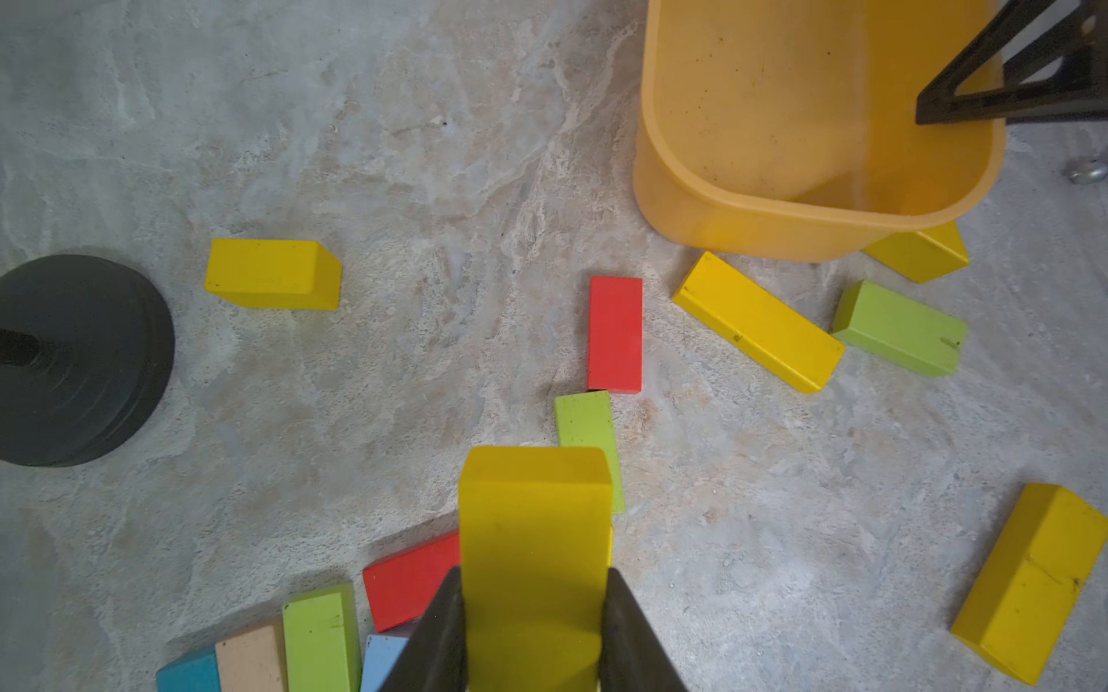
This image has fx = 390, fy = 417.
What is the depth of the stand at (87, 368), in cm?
19.8
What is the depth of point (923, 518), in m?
0.20
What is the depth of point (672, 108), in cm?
23.3
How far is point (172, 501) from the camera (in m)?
0.21
